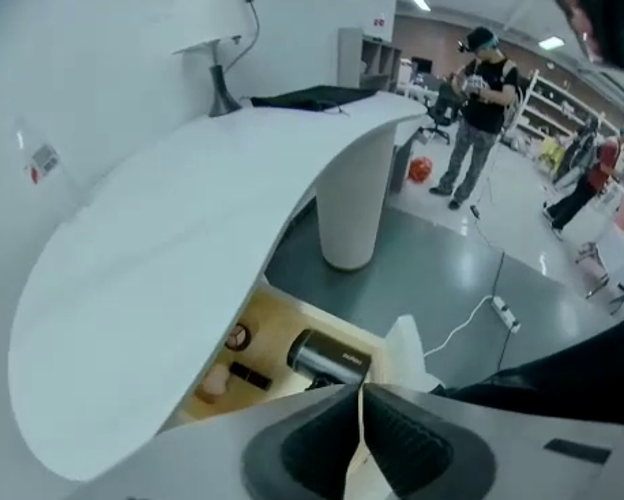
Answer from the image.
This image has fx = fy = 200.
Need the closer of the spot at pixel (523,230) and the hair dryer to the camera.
the hair dryer
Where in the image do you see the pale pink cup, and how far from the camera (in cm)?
I can't find the pale pink cup in this picture.
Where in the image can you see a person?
(478,113)
